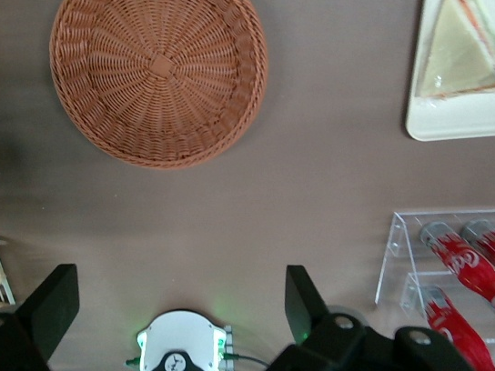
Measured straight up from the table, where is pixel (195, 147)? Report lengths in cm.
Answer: 3.9
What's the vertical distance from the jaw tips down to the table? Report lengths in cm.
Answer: 40.8
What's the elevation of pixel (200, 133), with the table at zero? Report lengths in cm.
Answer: 2.3
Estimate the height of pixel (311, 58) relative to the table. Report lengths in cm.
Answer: 0.0
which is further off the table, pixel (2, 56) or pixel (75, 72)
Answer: pixel (75, 72)
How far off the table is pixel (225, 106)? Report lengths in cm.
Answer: 1.6
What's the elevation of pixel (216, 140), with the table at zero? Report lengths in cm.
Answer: 4.8
